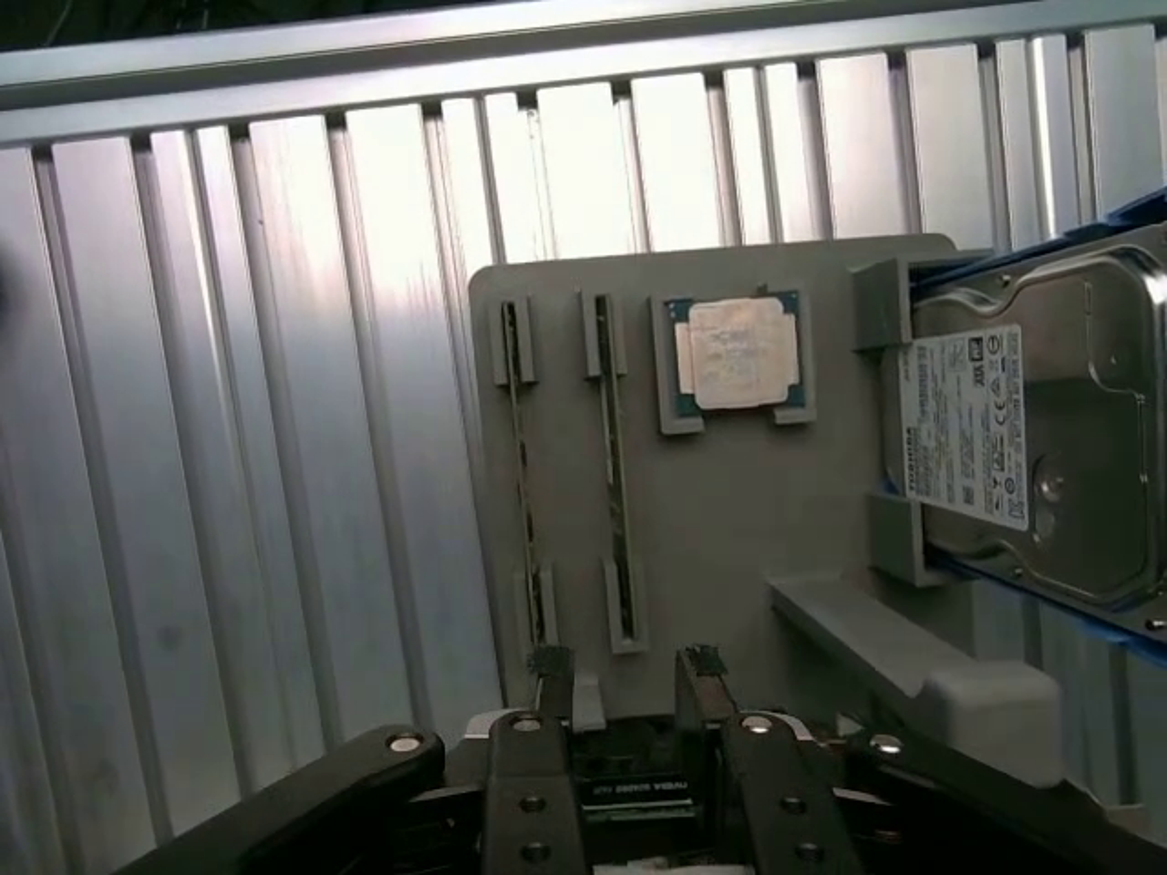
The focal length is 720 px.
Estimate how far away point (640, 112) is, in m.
0.301
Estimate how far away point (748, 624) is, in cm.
30.7
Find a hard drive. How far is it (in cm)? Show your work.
Location: (1027, 405)
Edge pixels: (1023, 261), (1023, 586)
Apparent size = 586 - 261 = 325 px
Physical size: about 9.9 cm
Depth = focal length * physical size / apparent size = 720 * 9.9 / 325 = 21.9 cm
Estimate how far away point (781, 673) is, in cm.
30.8
